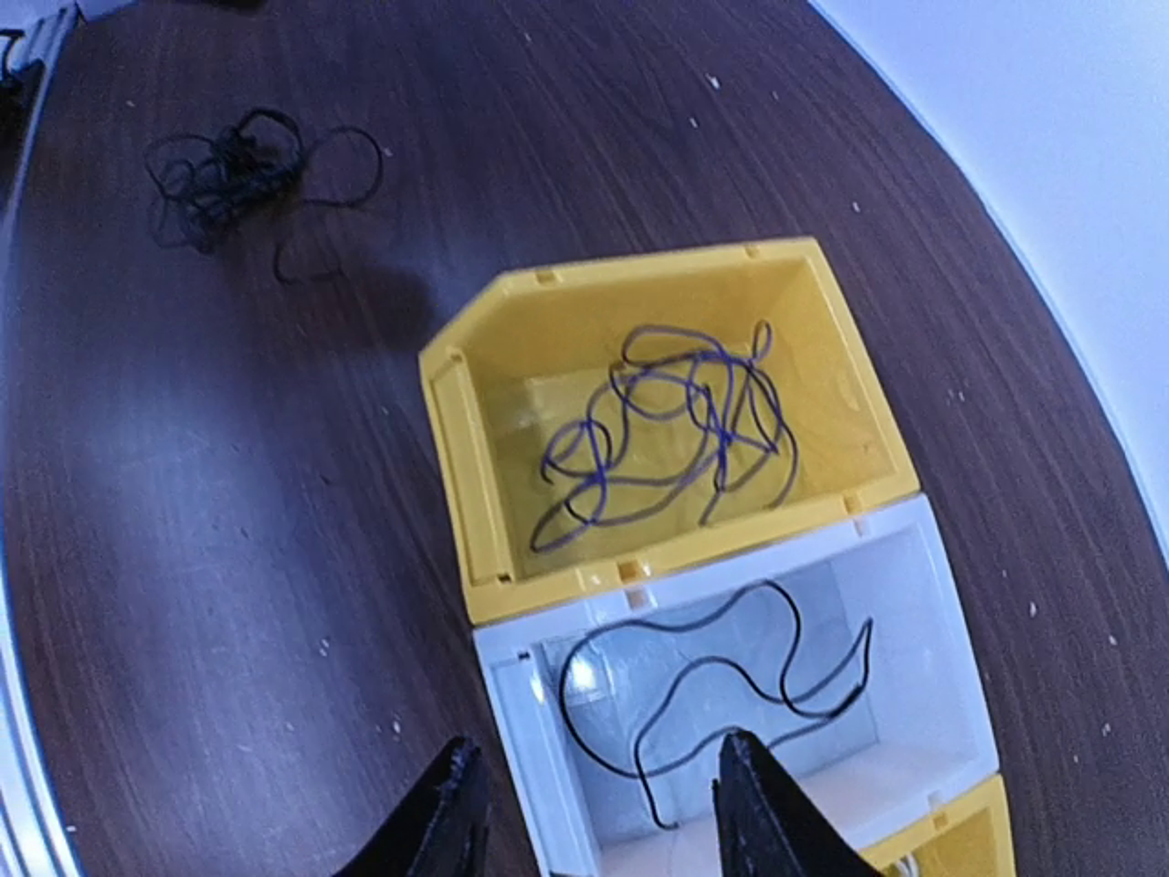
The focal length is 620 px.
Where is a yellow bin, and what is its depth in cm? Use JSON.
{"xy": [514, 366], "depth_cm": 27.8}
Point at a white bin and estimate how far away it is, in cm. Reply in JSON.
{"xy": [910, 748], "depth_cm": 22.4}
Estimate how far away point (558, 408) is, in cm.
29.4
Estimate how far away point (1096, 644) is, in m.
0.290
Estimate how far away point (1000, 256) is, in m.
0.382
